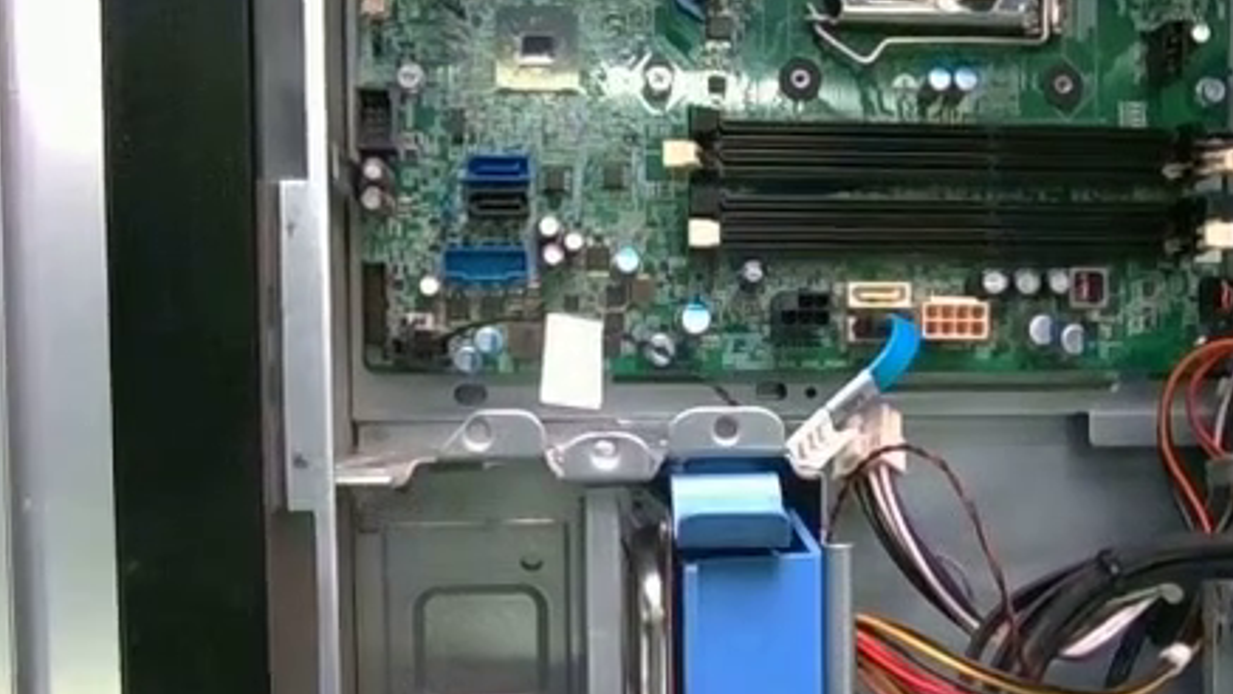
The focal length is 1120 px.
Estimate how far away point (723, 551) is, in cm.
16.7
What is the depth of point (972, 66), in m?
0.304
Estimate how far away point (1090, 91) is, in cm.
31.3
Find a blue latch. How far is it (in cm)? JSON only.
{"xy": [751, 559], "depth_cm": 16.8}
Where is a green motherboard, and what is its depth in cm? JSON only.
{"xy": [746, 66], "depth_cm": 30.4}
